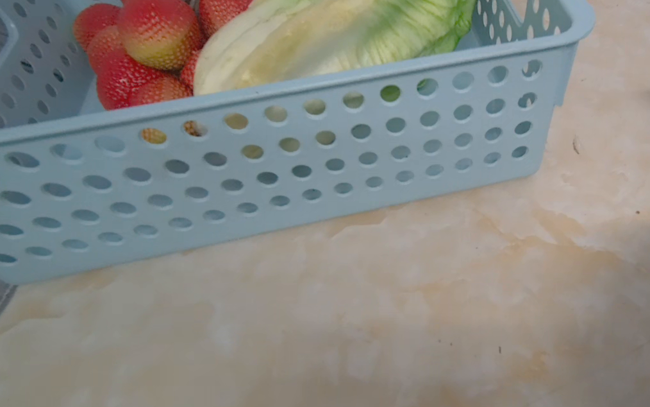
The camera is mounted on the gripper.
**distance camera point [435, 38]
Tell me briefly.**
Roughly 0.212 m from the viewpoint.

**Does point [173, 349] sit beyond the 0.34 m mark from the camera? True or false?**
False

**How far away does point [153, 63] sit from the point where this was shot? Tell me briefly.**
Roughly 0.248 m.

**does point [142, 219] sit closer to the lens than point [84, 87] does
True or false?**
True

